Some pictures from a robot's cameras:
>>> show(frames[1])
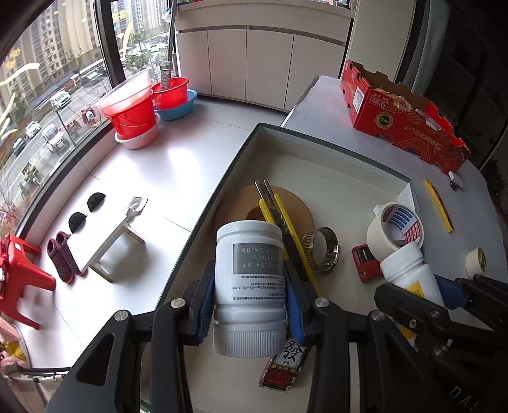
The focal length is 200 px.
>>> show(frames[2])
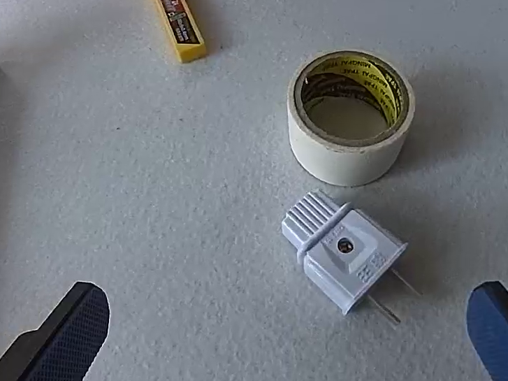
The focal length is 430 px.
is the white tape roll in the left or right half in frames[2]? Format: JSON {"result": "right"}
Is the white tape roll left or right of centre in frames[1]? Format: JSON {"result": "right"}
